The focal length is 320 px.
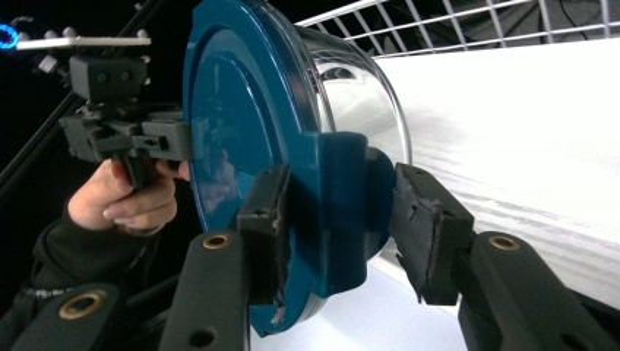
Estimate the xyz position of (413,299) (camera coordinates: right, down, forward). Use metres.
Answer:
(0.115, 0.137, 0.350)

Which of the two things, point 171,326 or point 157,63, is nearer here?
point 171,326

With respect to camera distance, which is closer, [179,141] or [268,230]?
[268,230]

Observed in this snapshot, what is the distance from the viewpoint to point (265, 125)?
0.111 meters

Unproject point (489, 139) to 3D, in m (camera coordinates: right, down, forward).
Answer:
(0.220, -0.043, 0.387)

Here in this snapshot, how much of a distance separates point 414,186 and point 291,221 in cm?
3.7

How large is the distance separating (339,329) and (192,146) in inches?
11.50

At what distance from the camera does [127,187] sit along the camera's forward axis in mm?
248

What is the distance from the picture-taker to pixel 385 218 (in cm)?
10.4

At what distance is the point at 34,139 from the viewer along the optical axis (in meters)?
0.942

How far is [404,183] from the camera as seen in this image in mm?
92

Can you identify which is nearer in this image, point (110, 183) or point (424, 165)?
point (110, 183)

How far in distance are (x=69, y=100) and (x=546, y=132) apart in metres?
1.169

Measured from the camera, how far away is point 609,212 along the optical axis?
26.9 cm

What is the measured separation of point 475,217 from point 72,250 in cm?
41.3

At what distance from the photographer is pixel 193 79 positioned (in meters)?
0.196

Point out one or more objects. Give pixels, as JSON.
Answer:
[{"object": "blue lid", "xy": [242, 110]}]

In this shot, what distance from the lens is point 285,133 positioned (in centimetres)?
9.8
